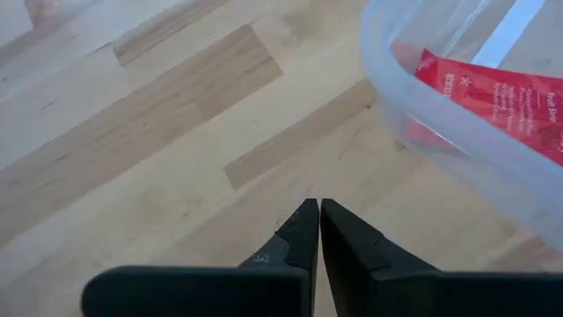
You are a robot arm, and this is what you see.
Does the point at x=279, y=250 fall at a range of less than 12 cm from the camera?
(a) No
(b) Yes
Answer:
(b)
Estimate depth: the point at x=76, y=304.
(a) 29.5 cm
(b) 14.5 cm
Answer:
(b)
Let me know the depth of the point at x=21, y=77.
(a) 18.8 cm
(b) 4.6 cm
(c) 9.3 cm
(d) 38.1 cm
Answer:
(a)
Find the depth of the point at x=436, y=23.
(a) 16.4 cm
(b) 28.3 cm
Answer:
(a)
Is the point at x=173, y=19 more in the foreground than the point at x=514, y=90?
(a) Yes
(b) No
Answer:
(b)
